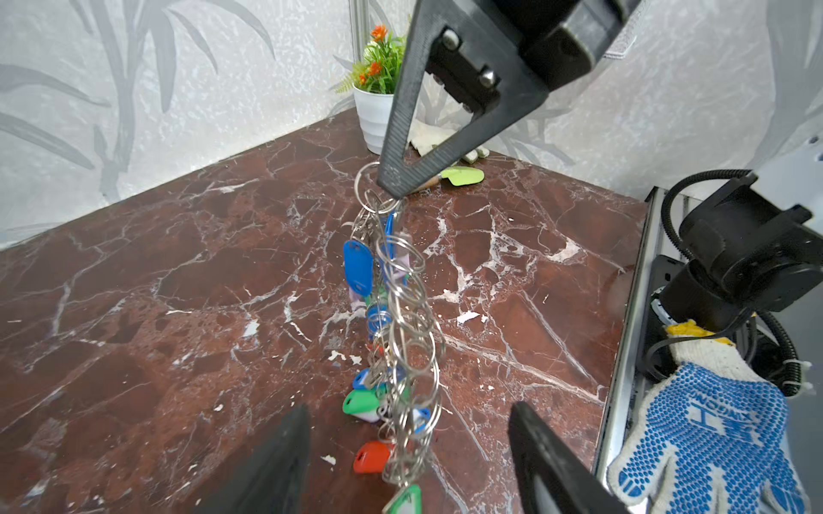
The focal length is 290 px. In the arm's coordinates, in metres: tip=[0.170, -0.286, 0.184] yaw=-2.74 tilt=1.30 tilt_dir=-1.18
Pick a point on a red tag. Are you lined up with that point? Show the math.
Red tag: pixel (373, 455)
Where the gripper would land, going straight down: below the picture
Gap right in the picture ≈ -0.021 m
Gap up in the picture ≈ 0.035 m
Picture right, in the arm's axes = (cos(yaw), sin(yaw)) = (cos(-2.74), sin(-2.74)) = (-0.920, -0.391)
Picture up, in the arm's axes = (-sin(yaw), cos(yaw)) = (0.391, -0.920)
Move = gap right × picture right + gap up × picture up = -0.021 × (-0.920, -0.391) + 0.035 × (0.391, -0.920) = (0.033, -0.024) m
Goal = tip + move = (0.170, -0.286) + (0.033, -0.024) = (0.203, -0.310) m
Length of the move = √(0.033² + (-0.024)²) = 0.041 m
Lined up (within 0.02 m)? 0.041 ≥ 0.02, so no
